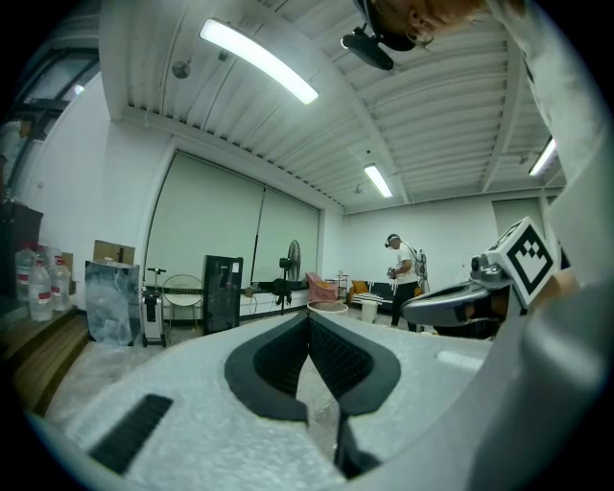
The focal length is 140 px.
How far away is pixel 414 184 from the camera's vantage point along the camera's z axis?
2.77m

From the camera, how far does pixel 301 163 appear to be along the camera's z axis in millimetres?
2686

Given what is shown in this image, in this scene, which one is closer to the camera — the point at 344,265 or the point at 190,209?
the point at 190,209

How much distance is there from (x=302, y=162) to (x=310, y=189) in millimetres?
910

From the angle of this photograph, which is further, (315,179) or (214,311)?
(315,179)

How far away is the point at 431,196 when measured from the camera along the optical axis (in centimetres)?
289.4

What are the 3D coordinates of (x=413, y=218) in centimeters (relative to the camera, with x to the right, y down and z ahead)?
(276.2, -60.0, 327.2)

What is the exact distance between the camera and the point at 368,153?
220.0 centimetres

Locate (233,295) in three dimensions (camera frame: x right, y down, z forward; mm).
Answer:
(-806, 601, 1427)

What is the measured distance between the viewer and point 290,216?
339.0 centimetres

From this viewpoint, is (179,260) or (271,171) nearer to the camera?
(179,260)

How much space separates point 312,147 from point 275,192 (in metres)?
1.31

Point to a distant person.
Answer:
(398, 279)

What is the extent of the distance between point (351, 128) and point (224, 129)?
1.97 metres

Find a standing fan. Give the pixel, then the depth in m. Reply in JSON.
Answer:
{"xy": [290, 264], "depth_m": 2.343}

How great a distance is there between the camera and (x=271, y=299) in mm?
2651

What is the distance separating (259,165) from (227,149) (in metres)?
0.66

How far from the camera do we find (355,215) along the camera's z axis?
4.42 meters

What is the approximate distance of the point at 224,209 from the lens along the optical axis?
231.8cm
